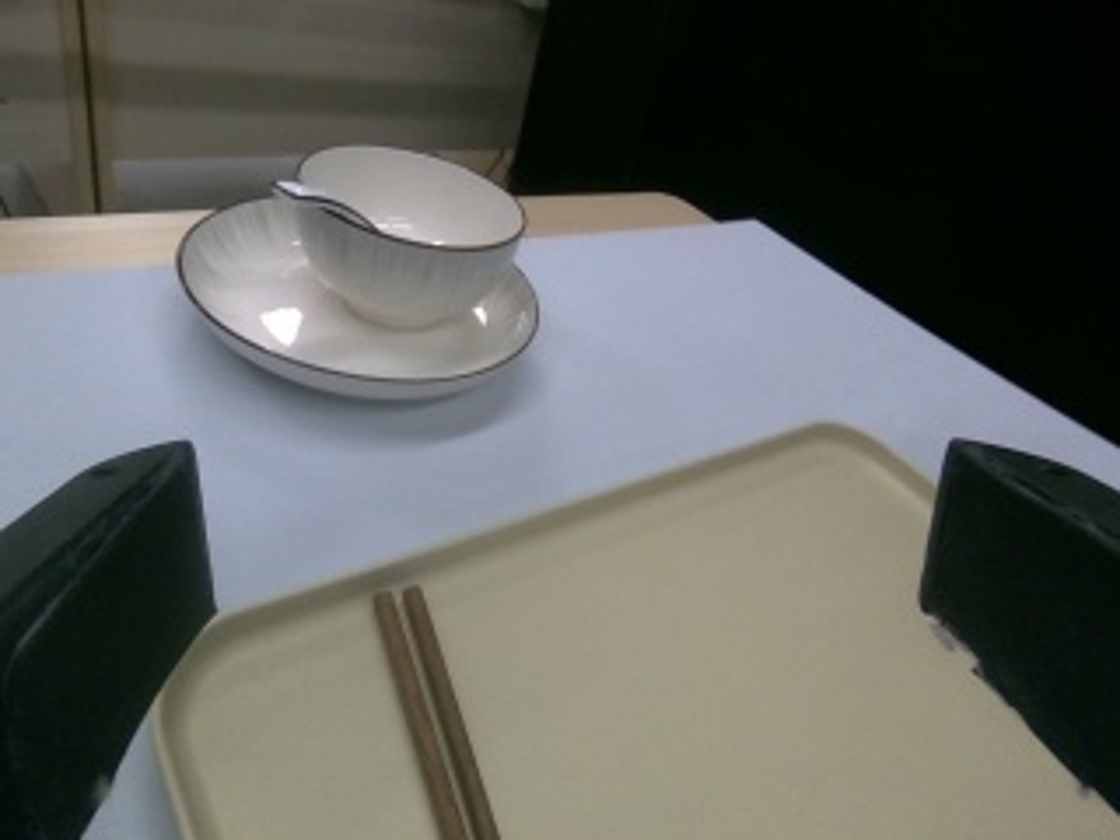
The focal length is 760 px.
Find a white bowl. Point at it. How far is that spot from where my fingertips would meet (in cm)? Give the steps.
Where the fingertips would meet: pixel (554, 470), depth ≈ 11.4 cm
White bowl: pixel (411, 271), depth ≈ 34.3 cm
Forward = object depth - fingertip depth = 34.3 - 11.4 = 22.9 cm
Right of the fingertips ≈ -4.5 cm
Down from the fingertips ≈ -7.5 cm
Total distance = √(forward² + right² + down²) = √(22.9² + (-4.5)² + (-7.5)²) = 24.5 cm
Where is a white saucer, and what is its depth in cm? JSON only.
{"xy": [271, 309], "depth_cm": 38.2}
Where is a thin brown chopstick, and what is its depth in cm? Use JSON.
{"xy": [390, 621], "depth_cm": 25.9}
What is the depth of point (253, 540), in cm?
28.0
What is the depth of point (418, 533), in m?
0.303
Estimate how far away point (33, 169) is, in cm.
135.5
